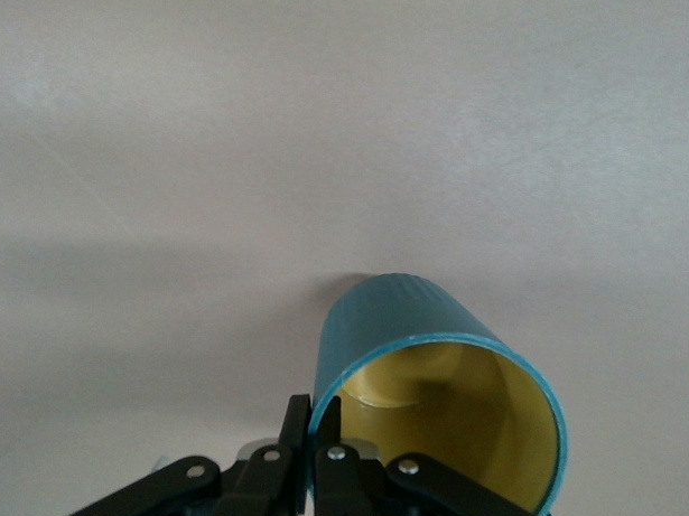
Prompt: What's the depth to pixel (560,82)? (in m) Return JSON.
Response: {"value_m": 0.241}

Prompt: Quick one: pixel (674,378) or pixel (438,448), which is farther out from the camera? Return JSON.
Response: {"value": "pixel (674,378)"}

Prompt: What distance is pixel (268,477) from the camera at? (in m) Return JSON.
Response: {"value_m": 0.106}

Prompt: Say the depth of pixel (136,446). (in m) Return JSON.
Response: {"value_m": 0.264}

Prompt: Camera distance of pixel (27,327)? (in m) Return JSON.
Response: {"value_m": 0.254}

